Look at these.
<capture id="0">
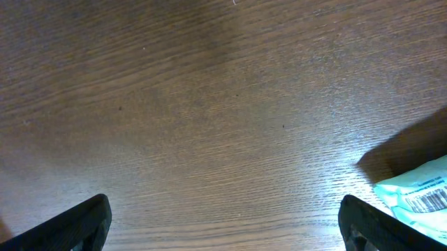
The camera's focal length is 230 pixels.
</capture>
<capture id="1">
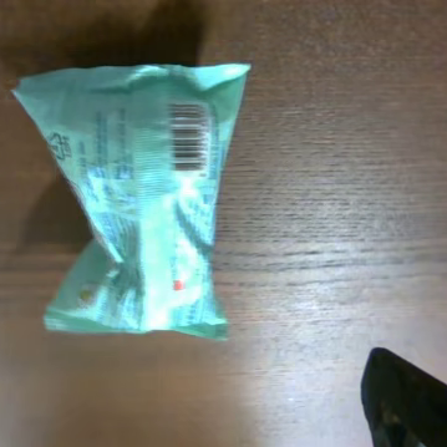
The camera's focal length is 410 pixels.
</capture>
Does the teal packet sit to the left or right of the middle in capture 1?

left

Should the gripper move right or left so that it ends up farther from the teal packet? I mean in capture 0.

left

